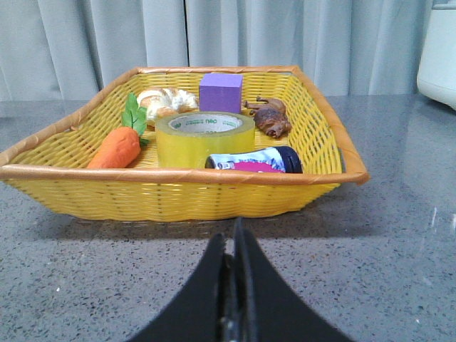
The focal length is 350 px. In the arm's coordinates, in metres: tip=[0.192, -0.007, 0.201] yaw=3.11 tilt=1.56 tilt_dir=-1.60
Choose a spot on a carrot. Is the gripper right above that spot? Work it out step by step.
Carrot: at (117, 147)
Where the gripper would land: below the image
Offset right in the image ≈ -0.126 m
Offset up in the image ≈ 0.263 m
Image right, in the arm's axes = (cos(yaw), sin(yaw)) = (cos(3.11), sin(3.11)) = (-1.000, 0.032)
Image up, in the arm's axes = (-sin(yaw), cos(yaw)) = (-0.032, -1.000)
Move = offset right × image right + offset up × image up = -0.126 × (-1.000, 0.032) + 0.263 × (-0.032, -1.000) = (0.118, -0.267) m
Target = tip + move = (0.192, -0.007) + (0.118, -0.267) = (0.310, -0.274) m
Length of the move = √(0.118² + (-0.267)²) = 0.292 m
Lined up (within 0.02 m)? 0.292 ≥ 0.02, so no
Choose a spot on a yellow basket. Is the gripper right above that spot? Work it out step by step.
Yellow basket: at (179, 192)
Where the gripper would land: below the image
Offset right in the image ≈ -0.042 m
Offset up in the image ≈ 0.141 m
Image right, in the arm's axes = (cos(yaw), sin(yaw)) = (cos(3.11), sin(3.11)) = (-1.000, 0.032)
Image up, in the arm's axes = (-sin(yaw), cos(yaw)) = (-0.032, -1.000)
Move = offset right × image right + offset up × image up = -0.042 × (-1.000, 0.032) + 0.141 × (-0.032, -1.000) = (0.037, -0.142) m
Target = tip + move = (0.192, -0.007) + (0.037, -0.142) = (0.229, -0.149) m
Length of the move = √(0.037² + (-0.142)²) = 0.147 m
Lined up (within 0.02 m)? 0.147 ≥ 0.02, so no
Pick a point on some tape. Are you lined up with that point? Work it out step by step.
Tape: at (204, 135)
Where the gripper would land: below the image
Offset right in the image ≈ -0.027 m
Offset up in the image ≈ 0.232 m
Image right, in the arm's axes = (cos(yaw), sin(yaw)) = (cos(3.11), sin(3.11)) = (-1.000, 0.032)
Image up, in the arm's axes = (-sin(yaw), cos(yaw)) = (-0.032, -1.000)
Move = offset right × image right + offset up × image up = -0.027 × (-1.000, 0.032) + 0.232 × (-0.032, -1.000) = (0.020, -0.233) m
Target = tip + move = (0.192, -0.007) + (0.020, -0.233) = (0.212, -0.240) m
Length of the move = √(0.020² + (-0.233)²) = 0.234 m
Lined up (within 0.02 m)? 0.234 ≥ 0.02, so no
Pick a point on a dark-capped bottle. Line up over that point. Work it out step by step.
Dark-capped bottle: at (256, 161)
Where the gripper would land: below the image
Offset right in the image ≈ 0.019 m
Offset up in the image ≈ 0.183 m
Image right, in the arm's axes = (cos(yaw), sin(yaw)) = (cos(3.11), sin(3.11)) = (-1.000, 0.032)
Image up, in the arm's axes = (-sin(yaw), cos(yaw)) = (-0.032, -1.000)
Move = offset right × image right + offset up × image up = 0.019 × (-1.000, 0.032) + 0.183 × (-0.032, -1.000) = (-0.025, -0.182) m
Target = tip + move = (0.192, -0.007) + (-0.025, -0.182) = (0.167, -0.189) m
Length of the move = √((-0.025)² + (-0.182)²) = 0.184 m
Already lined up (within 0.02 m)? 0.184 ≥ 0.02, so no
